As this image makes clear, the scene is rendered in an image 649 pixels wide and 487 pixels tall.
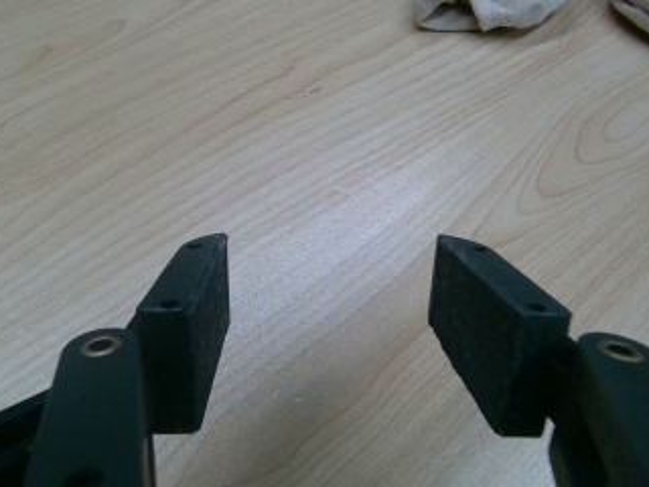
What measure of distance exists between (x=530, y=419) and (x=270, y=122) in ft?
0.531

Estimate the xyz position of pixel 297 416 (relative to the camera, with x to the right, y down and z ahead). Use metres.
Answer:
(-0.008, 0.053, 0.133)

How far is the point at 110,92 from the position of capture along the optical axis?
205 mm

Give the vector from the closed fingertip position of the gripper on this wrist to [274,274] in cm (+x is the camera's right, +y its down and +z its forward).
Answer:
(-1.9, 0.5, 4.5)

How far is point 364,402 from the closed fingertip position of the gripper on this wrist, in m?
0.050

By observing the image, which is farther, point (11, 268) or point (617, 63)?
point (617, 63)

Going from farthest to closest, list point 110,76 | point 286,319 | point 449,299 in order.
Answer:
1. point 110,76
2. point 286,319
3. point 449,299

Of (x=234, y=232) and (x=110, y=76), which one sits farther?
(x=110, y=76)

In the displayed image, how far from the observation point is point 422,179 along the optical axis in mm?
188

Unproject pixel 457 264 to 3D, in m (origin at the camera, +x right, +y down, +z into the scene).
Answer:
(0.027, 0.004, 0.093)

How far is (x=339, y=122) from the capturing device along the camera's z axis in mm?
204

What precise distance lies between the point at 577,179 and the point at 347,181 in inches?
3.83

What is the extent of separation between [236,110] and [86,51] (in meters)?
0.095

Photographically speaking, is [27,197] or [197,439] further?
[27,197]

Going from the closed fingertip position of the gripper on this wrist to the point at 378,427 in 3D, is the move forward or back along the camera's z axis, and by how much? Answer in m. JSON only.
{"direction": "forward", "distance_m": 0.020}

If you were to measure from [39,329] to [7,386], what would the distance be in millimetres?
19

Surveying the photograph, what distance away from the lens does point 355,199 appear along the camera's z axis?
18.0cm

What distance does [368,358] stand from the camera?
0.144 m

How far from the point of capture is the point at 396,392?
13.9 cm

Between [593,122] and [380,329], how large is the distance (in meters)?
0.152

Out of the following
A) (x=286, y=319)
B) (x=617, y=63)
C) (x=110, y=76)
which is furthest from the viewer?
(x=617, y=63)

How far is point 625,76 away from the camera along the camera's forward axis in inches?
9.33

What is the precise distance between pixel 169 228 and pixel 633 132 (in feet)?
0.695

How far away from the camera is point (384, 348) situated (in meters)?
0.147

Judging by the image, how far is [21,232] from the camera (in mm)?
159

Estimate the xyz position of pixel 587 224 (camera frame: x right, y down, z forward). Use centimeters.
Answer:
(10.3, -0.8, 18.1)

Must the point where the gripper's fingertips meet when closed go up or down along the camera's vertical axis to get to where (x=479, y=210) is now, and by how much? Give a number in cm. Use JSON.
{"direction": "up", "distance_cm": 2.0}
